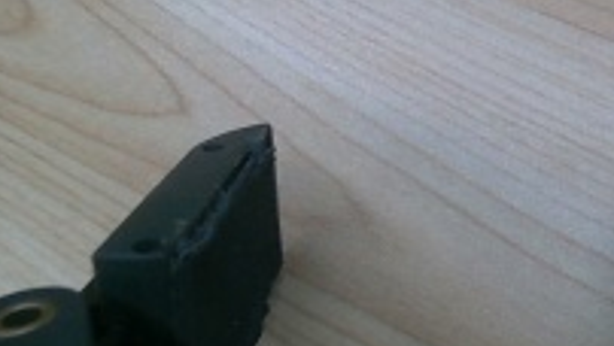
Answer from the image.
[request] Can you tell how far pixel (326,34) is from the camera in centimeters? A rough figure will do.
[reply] 13 cm
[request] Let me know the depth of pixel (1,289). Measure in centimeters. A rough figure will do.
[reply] 12 cm
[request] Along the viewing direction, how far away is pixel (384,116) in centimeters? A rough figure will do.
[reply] 12 cm
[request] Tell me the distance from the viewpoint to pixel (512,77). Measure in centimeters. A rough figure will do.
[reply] 12 cm
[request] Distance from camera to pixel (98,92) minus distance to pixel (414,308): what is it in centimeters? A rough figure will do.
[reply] 3 cm
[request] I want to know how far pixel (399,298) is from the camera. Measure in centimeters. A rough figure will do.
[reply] 11 cm
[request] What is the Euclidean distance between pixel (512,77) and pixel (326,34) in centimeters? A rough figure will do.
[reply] 4 cm
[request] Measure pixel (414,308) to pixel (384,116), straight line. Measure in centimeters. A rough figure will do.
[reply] 4 cm
